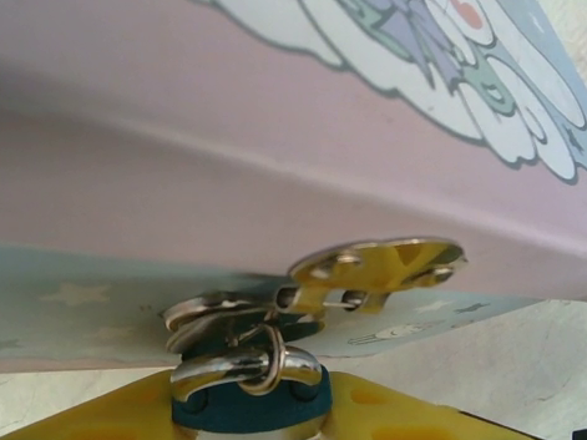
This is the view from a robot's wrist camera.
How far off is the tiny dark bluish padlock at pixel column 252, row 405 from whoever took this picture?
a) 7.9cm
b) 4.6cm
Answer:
a
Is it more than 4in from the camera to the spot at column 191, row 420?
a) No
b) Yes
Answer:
a
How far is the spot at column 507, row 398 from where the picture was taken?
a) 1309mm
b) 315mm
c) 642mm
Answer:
b
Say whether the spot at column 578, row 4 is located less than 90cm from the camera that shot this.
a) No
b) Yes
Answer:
b
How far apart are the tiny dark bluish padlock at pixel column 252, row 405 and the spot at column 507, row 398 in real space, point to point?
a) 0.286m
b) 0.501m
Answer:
a
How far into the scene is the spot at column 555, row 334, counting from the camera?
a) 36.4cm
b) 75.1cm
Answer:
a
